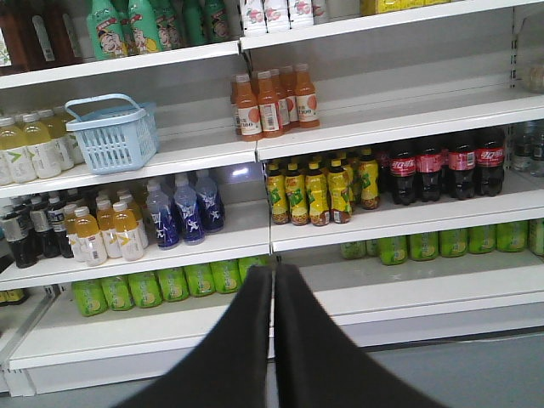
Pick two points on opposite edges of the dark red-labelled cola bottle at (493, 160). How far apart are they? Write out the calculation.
Real size ≈ 8.1 cm
Edge pixels: (476, 160), (503, 161)
Size in pixels = √((503 − 476)² + (161 − 160)²) = 27 px
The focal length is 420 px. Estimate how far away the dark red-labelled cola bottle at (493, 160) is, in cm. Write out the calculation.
Depth = focal length × real size / size in pixels = 420 × 8.1 / 27 = 126.0 cm
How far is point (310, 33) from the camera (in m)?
1.07
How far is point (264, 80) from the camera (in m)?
1.25
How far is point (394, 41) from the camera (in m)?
1.42
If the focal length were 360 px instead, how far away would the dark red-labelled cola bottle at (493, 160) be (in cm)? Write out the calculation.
Depth = focal length × real size / size in pixels = 360 × 8.1 / 27 = 108.0 cm
